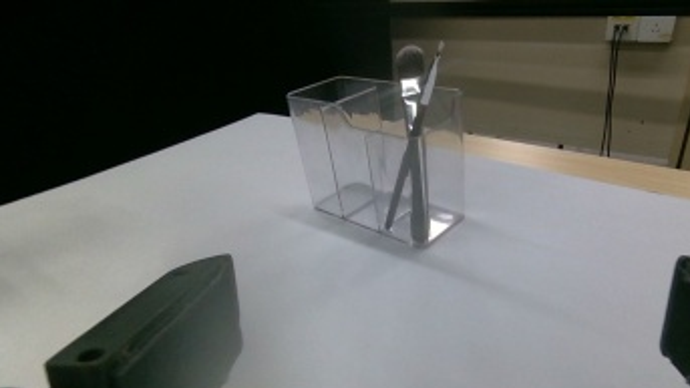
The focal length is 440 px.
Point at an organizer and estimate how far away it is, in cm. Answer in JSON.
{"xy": [381, 155], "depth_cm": 29.6}
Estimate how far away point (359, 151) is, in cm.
30.8
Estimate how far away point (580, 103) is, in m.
1.395
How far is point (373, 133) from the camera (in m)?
0.290
